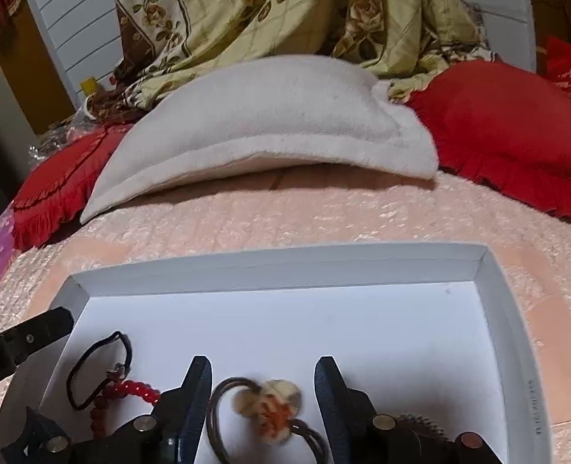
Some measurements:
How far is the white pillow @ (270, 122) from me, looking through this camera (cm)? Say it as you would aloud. Twenty-seven centimetres
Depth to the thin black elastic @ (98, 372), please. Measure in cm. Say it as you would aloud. Seventeen centimetres
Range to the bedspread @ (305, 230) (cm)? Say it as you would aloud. Twenty-five centimetres
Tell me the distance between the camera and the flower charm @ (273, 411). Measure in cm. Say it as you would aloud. Thirteen centimetres
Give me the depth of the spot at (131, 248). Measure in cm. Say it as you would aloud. Twenty-nine centimetres
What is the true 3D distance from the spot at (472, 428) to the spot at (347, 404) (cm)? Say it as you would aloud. Nine centimetres
